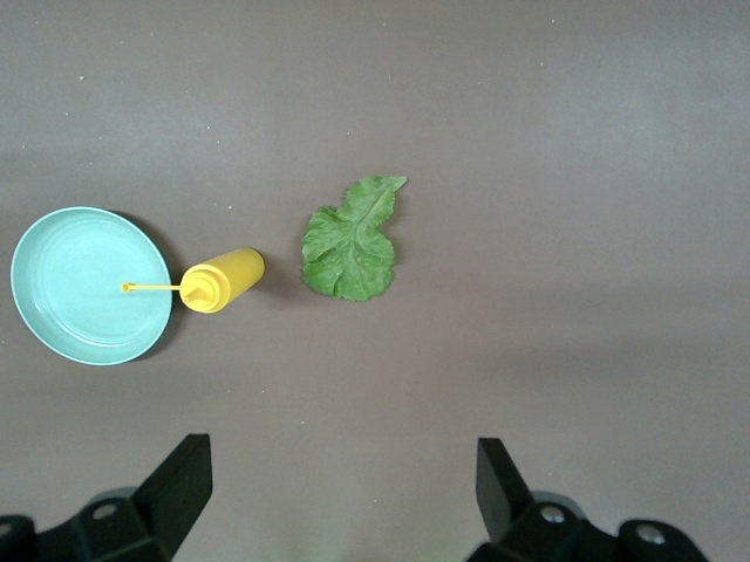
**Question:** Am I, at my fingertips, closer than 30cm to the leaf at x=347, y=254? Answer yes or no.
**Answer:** No.

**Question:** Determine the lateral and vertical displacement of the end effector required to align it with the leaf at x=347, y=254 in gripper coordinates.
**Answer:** Left: 2.2cm / up: 4.9cm.

